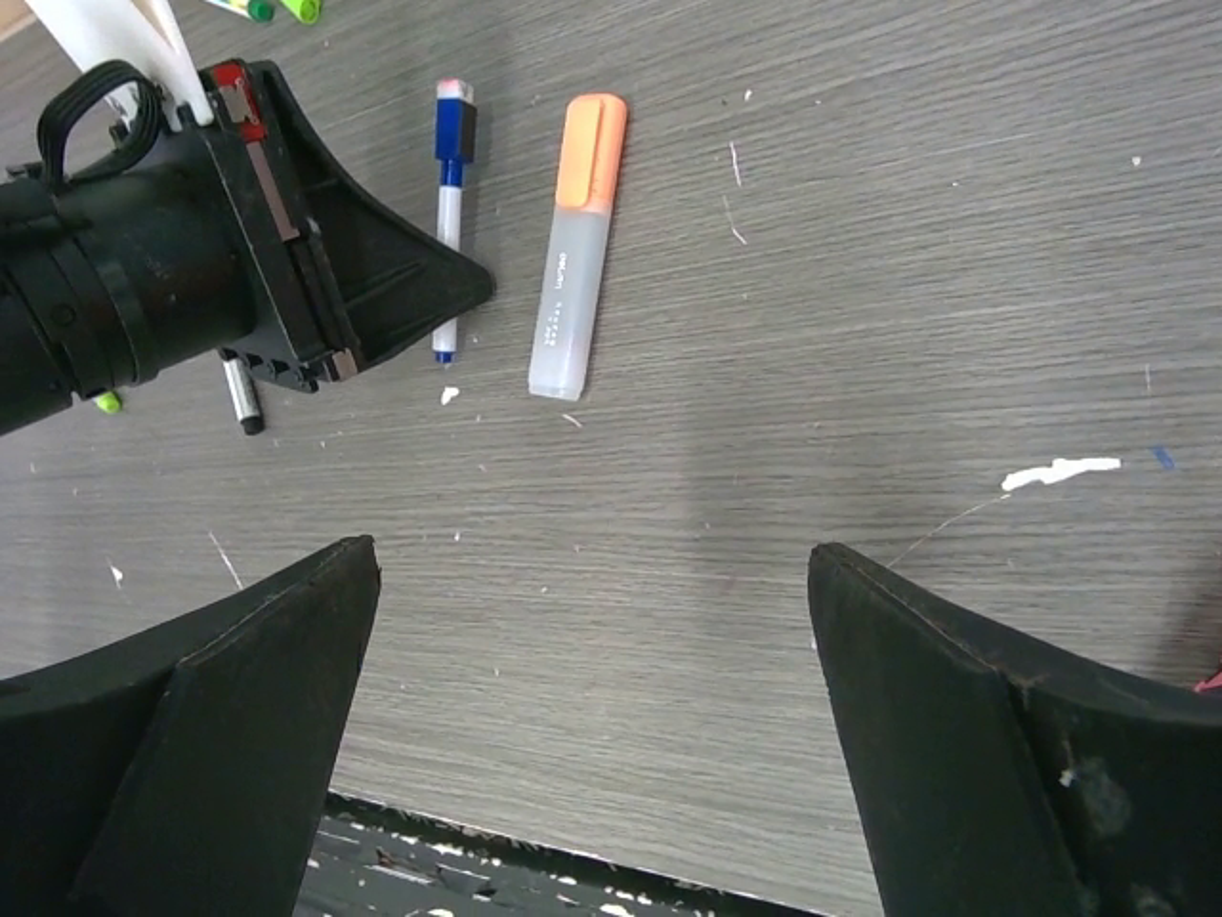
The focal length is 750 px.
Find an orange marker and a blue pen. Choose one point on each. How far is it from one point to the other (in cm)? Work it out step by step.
Orange marker: pixel (596, 119), depth: about 28.0 cm
Blue pen: pixel (455, 100), depth: about 29.6 cm
Gap across the image: about 5.8 cm
Depth gap = 29.6 - 28.0 = 1.6 cm
Distance = sqrt(gap across the image^2 + depth gap^2) = sqrt(5.8^2 + 1.6^2) = 6.0 cm
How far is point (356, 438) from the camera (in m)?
0.36
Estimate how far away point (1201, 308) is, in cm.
20.7
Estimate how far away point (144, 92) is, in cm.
21.5
